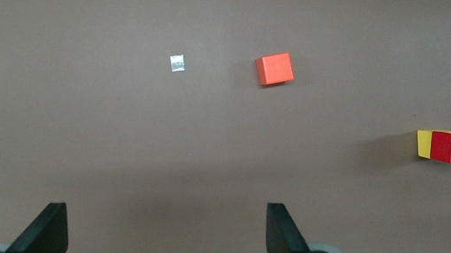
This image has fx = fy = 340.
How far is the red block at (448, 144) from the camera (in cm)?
57.4
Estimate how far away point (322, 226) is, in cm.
62.9
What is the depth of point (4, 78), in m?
0.622
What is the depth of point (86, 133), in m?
0.622
